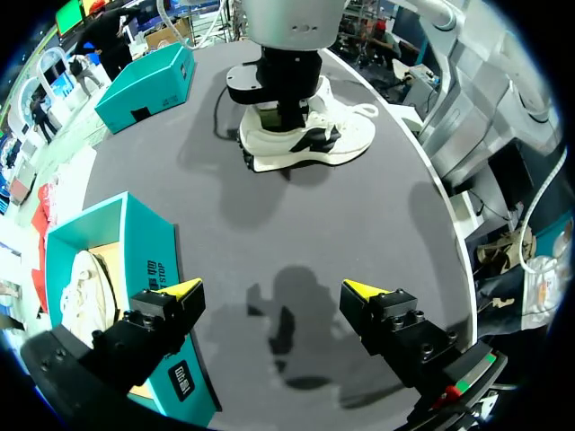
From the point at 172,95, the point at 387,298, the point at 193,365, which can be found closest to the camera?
the point at 387,298

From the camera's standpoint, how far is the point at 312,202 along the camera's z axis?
13.37 inches

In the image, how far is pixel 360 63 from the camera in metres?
1.983

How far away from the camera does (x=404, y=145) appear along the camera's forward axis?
1.361ft

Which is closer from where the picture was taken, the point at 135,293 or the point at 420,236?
the point at 135,293

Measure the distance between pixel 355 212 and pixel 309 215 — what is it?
8.8 cm

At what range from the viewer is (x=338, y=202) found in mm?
342

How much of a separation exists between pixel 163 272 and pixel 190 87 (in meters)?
0.596

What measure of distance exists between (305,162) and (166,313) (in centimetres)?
35.8

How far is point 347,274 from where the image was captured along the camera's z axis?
29.4 centimetres

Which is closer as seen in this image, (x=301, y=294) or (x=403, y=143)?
(x=301, y=294)

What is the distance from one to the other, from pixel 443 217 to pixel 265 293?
0.440m

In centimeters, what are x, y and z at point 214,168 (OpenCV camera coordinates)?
(-13.7, -9.5, 36.1)

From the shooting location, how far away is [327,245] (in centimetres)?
31.2

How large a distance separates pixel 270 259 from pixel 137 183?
0.355 metres

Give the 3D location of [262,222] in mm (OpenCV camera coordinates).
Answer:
(-33, 12, 324)

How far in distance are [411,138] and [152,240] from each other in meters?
0.666

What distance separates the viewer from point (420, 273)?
293 millimetres

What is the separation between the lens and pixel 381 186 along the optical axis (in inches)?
14.16

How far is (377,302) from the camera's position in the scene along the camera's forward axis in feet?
0.230

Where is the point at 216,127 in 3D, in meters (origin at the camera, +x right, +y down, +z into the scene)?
(-0.159, -0.213, 0.406)

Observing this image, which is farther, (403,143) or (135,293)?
(403,143)

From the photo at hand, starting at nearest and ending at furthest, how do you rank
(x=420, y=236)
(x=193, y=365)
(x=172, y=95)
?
1. (x=193, y=365)
2. (x=420, y=236)
3. (x=172, y=95)
